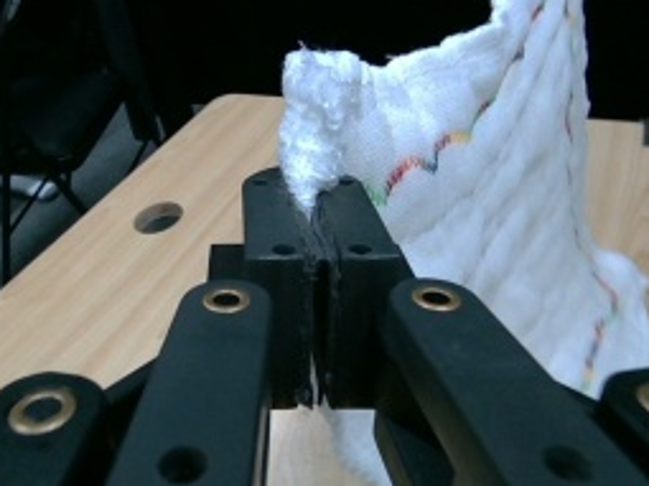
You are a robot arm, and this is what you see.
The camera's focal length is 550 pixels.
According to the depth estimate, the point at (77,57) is 1463 millimetres from the camera.
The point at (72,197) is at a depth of 1398 millimetres.
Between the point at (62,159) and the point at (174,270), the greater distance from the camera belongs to the point at (62,159).
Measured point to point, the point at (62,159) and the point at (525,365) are 1297 millimetres apart.
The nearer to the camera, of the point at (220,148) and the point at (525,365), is the point at (525,365).
